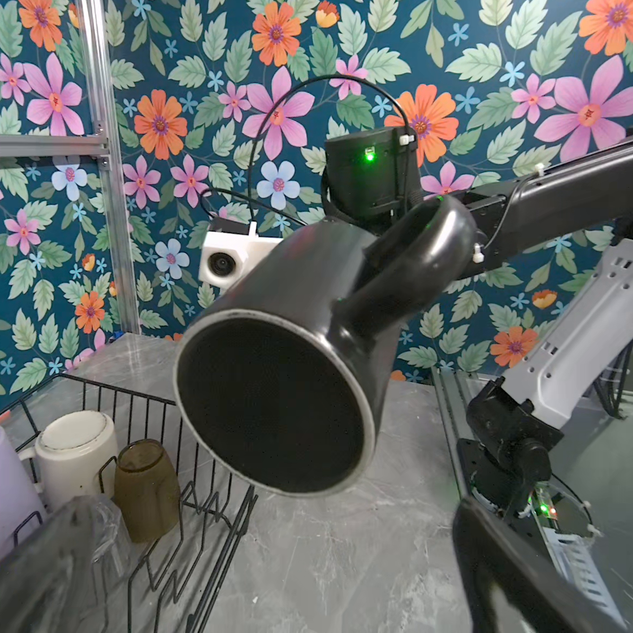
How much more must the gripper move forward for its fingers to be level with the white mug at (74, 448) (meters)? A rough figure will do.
0.24
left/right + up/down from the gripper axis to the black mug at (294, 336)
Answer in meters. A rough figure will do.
0.01 right; 0.03 up
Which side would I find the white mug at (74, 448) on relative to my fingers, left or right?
left
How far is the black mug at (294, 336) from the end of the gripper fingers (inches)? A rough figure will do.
2
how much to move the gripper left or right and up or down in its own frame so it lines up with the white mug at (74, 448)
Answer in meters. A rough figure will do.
0.22 left; 0.22 down
